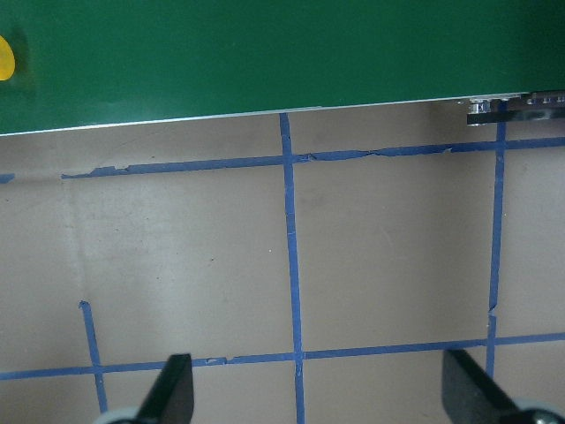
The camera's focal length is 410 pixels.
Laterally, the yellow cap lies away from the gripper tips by 253mm to the left.
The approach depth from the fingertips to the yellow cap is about 212mm.
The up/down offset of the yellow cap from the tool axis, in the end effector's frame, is 171mm up.
